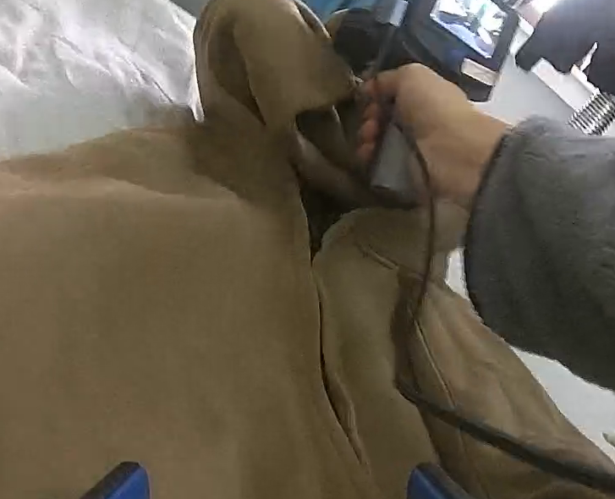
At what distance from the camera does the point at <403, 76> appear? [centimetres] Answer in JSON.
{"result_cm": 41.5}
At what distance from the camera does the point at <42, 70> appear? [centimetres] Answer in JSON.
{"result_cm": 48.7}
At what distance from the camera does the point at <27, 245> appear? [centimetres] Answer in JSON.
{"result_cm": 21.2}
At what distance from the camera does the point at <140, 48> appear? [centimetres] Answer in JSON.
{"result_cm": 63.1}
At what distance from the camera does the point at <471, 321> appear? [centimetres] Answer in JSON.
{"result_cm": 52.5}
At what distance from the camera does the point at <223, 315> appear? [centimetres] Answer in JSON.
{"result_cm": 31.3}
